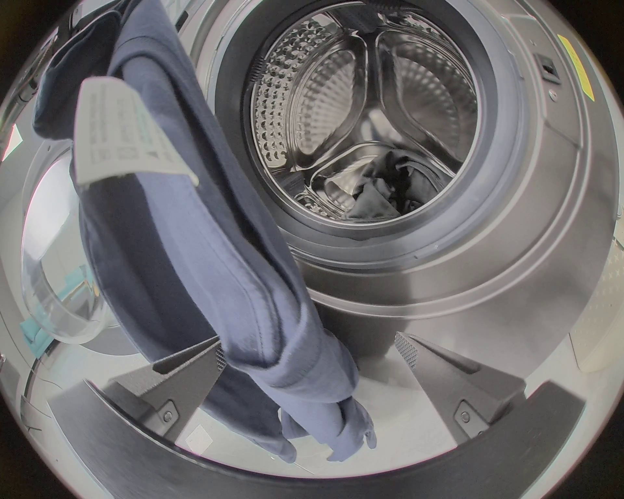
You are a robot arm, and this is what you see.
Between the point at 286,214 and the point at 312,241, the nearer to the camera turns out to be the point at 312,241.
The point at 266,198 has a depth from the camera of 249 millimetres.
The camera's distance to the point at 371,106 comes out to 285 millimetres.
